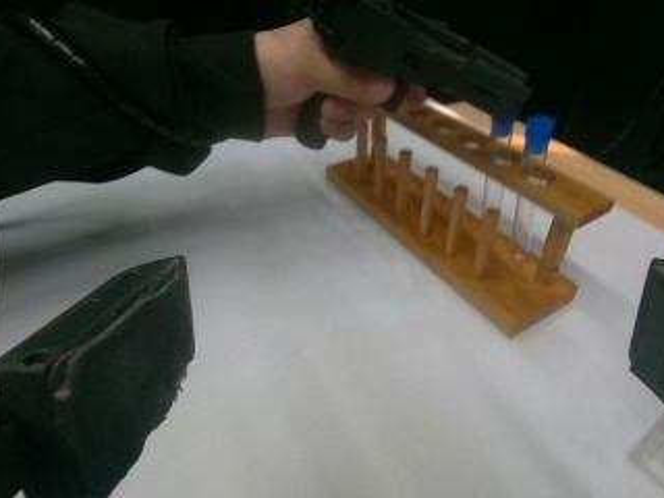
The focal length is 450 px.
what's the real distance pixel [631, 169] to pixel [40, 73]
166.6 centimeters
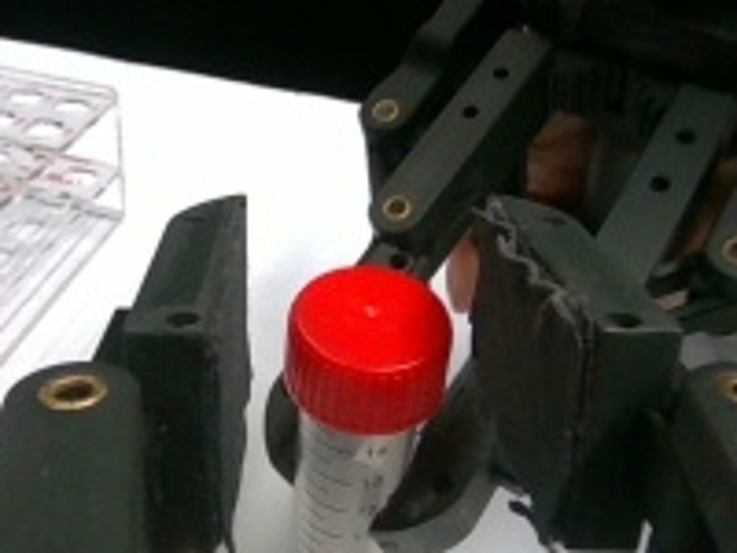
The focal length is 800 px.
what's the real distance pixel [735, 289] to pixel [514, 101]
5.5 centimeters
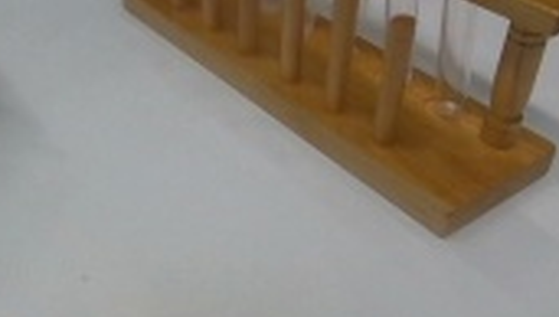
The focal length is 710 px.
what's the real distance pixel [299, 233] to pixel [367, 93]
8.6 centimeters
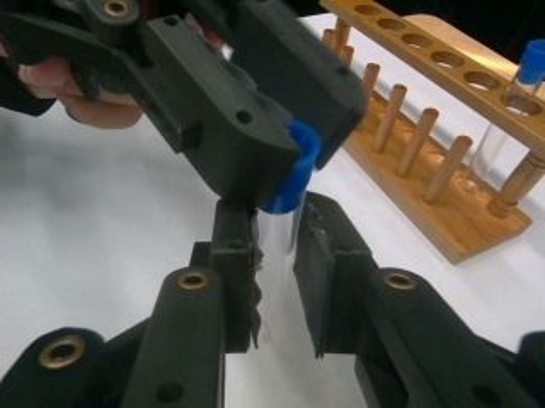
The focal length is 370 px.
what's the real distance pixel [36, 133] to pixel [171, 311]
33.1 centimeters
